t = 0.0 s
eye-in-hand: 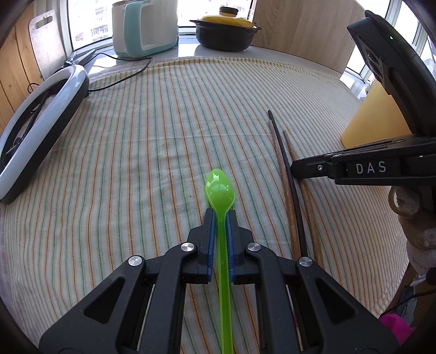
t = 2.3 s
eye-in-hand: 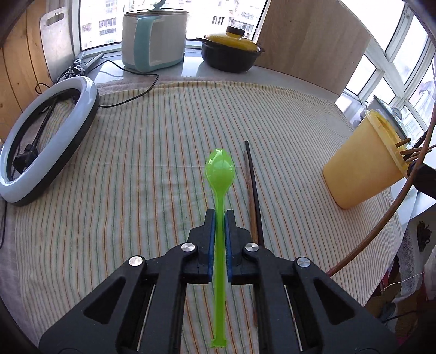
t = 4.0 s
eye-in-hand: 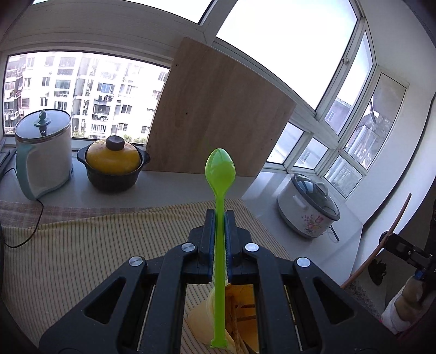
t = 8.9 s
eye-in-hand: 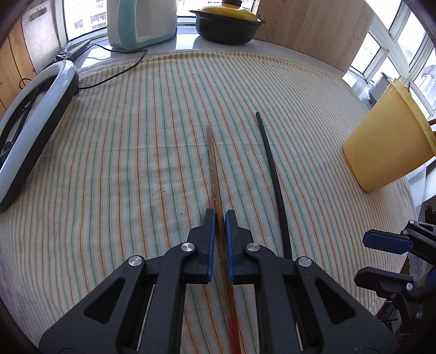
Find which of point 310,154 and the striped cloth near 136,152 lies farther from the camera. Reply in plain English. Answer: Of point 310,154 and the striped cloth near 136,152, the more remote from the camera is point 310,154.
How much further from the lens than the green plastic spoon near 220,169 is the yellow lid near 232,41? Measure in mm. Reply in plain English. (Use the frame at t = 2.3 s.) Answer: The additional distance from the camera to the yellow lid near 232,41, beyond the green plastic spoon near 220,169, is 188 mm.
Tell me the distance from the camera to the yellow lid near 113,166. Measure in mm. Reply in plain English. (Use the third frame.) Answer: The range from the camera to the yellow lid near 113,166 is 327 mm.
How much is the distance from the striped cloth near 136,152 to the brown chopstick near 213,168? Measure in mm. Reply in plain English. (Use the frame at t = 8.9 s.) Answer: Straight-line distance, the striped cloth near 136,152 to the brown chopstick near 213,168: 73 mm.
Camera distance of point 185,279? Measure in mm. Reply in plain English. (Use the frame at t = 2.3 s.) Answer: The picture puts point 185,279 at a depth of 65 mm.
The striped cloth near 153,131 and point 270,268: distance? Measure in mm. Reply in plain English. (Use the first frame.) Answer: Measured point to point, the striped cloth near 153,131 and point 270,268 are 159 mm apart.
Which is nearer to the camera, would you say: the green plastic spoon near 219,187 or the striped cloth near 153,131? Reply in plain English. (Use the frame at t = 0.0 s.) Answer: The green plastic spoon near 219,187 and the striped cloth near 153,131 differ in depth, and the closer of them is the green plastic spoon.
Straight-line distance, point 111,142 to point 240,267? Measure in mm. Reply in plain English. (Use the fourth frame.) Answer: The straight-line distance between point 111,142 and point 240,267 is 153 mm.
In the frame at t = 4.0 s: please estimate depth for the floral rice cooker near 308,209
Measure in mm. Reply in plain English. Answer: The z-distance from the camera to the floral rice cooker near 308,209 is 510 mm.
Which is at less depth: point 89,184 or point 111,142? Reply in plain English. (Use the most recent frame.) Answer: From the camera's viewpoint, the closer of point 89,184 and point 111,142 is point 89,184.
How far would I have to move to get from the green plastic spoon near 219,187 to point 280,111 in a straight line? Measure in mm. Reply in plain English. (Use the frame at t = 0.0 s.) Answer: The estimated distance from point 280,111 to the green plastic spoon near 219,187 is 157 mm.
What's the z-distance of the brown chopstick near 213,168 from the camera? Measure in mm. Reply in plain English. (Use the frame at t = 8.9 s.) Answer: From the lens, the brown chopstick near 213,168 is about 147 mm away.
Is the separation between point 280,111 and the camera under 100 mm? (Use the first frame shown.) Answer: no
